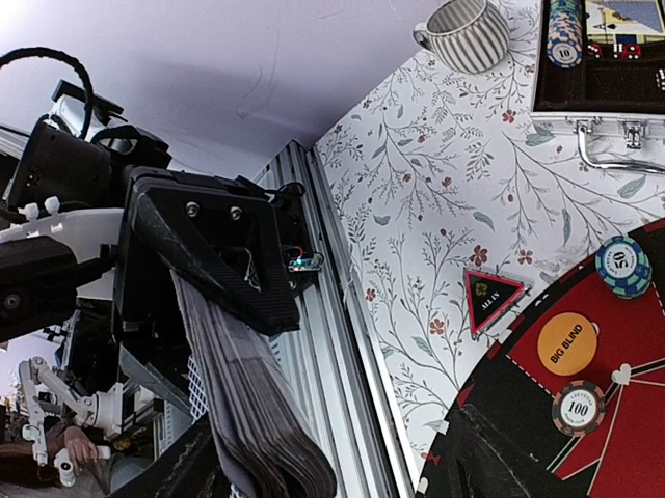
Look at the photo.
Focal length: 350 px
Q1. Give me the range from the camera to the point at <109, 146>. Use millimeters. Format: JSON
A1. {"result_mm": 231}

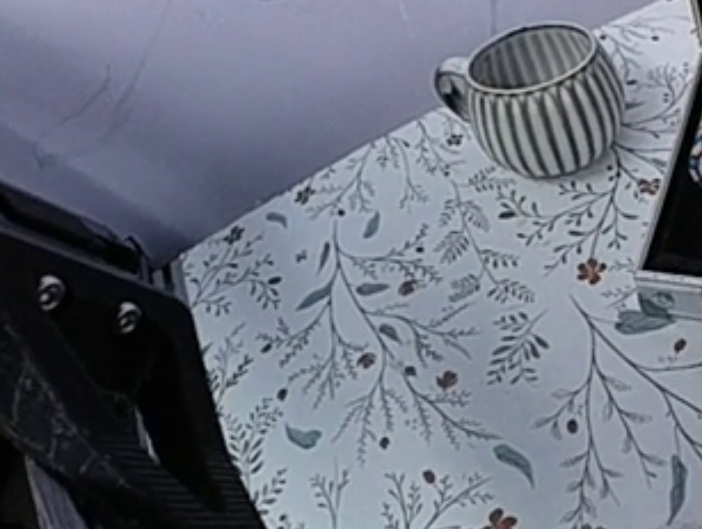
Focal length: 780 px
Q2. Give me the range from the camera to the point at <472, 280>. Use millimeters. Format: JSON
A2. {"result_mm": 468}

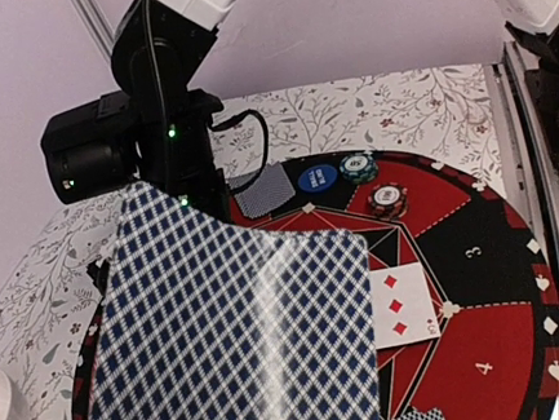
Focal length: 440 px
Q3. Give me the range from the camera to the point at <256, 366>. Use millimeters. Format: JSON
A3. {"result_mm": 82}

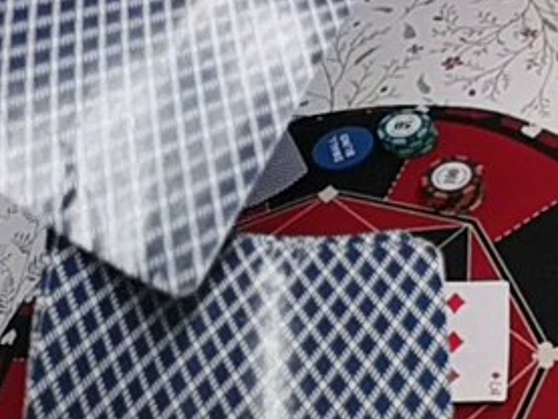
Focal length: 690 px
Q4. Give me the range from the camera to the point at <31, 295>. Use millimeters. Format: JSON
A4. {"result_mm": 525}

